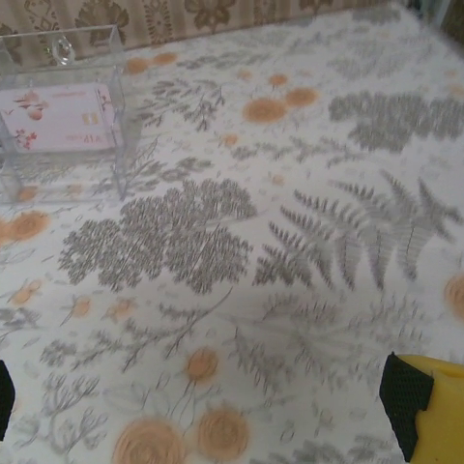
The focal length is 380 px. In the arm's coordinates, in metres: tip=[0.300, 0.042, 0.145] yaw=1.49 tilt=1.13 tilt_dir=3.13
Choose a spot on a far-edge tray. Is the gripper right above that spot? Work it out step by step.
Far-edge tray: pixel (60, 169)
Where the gripper would land: (231, 459)
Error right in the image ~ -0.139 m
Error up in the image ~ 0.236 m
Image right, in the arm's axes = (cos(yaw), sin(yaw)) = (cos(1.49), sin(1.49)) = (0.081, 0.997)
Image up, in the arm's axes = (-sin(yaw), cos(yaw)) = (-0.997, 0.081)
Move = error right * image right + error up * image up = -0.139 * (0.081, 0.997) + 0.236 * (-0.997, 0.081) = (-0.247, -0.119) m
Goal = tip + move = (0.300, 0.042) + (-0.247, -0.119) = (0.053, -0.077) m
Length of the move = sqrt((-0.247)**2 + (-0.119)**2) = 0.274 m
Lined up (within 0.02 m)? 0.274 >= 0.02, so no
